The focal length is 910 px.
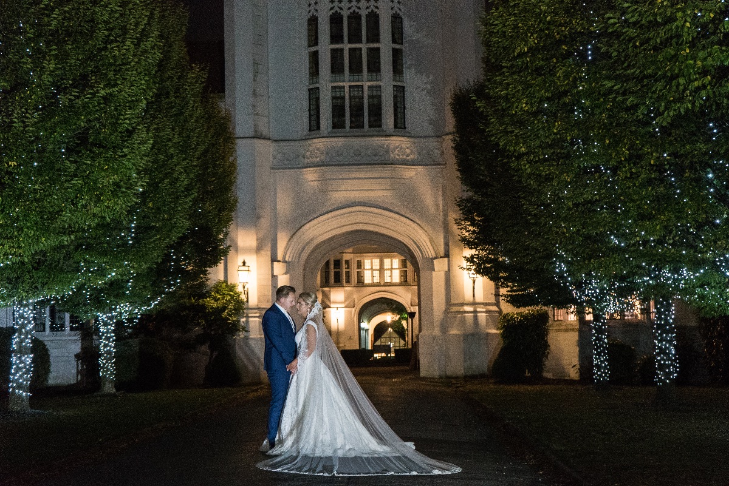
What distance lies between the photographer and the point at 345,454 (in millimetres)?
10336

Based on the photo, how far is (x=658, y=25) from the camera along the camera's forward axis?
34.4ft

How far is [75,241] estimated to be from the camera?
52.4 ft

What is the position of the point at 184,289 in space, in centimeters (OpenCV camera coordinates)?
(-470, 122, 2392)

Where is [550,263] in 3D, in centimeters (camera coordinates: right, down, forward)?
(357, 39, 1759)

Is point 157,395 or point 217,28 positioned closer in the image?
point 157,395

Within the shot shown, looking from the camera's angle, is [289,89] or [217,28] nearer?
[289,89]

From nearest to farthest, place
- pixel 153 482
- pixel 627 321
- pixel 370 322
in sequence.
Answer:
pixel 153 482 < pixel 627 321 < pixel 370 322

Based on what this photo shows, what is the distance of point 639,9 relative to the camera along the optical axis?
10008 mm

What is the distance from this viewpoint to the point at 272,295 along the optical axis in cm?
3008

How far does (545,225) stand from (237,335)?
15.6 metres

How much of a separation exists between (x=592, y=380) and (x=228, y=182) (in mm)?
11890

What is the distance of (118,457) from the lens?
1133 cm

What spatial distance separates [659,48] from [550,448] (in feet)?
16.3

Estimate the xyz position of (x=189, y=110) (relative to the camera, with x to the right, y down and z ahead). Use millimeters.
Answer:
(-3933, -2985, 20500)

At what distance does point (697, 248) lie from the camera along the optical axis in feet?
42.5

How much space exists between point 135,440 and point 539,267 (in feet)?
33.2

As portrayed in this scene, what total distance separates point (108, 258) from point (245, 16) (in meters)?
15.7

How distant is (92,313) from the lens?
20.3m

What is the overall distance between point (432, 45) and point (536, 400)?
51.3 feet

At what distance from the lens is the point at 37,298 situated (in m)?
16.2

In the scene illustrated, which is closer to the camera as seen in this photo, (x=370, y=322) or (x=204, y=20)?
(x=204, y=20)

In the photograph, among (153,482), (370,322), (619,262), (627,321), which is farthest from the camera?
(370,322)
